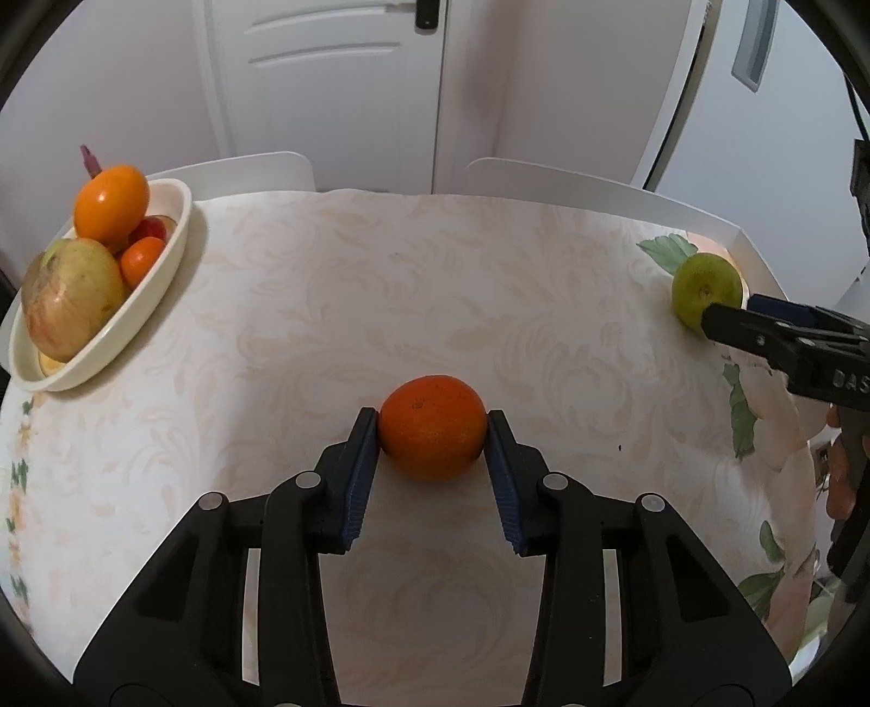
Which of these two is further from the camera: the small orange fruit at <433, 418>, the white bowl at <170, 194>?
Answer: The white bowl
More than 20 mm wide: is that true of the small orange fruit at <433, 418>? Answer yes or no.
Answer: Yes
